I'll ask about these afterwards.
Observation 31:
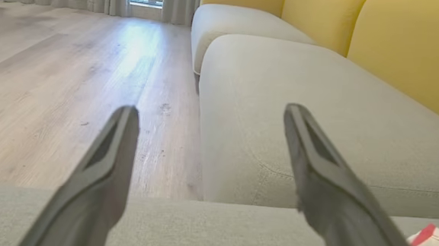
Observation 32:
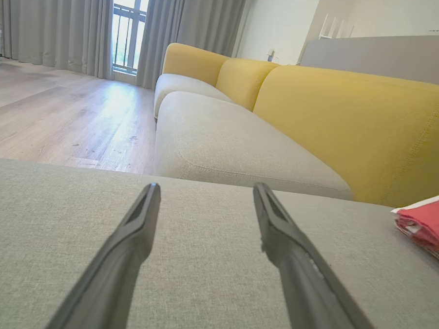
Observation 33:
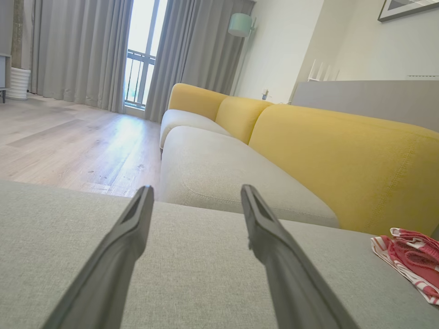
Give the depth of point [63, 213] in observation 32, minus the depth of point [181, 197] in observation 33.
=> -39 centimeters.
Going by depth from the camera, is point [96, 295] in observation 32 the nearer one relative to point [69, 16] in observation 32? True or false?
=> True.
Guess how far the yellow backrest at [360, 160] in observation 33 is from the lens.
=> 82 centimeters.
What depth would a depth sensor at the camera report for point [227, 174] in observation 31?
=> 66 centimeters.
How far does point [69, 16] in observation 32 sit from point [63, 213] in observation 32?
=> 370 centimeters.
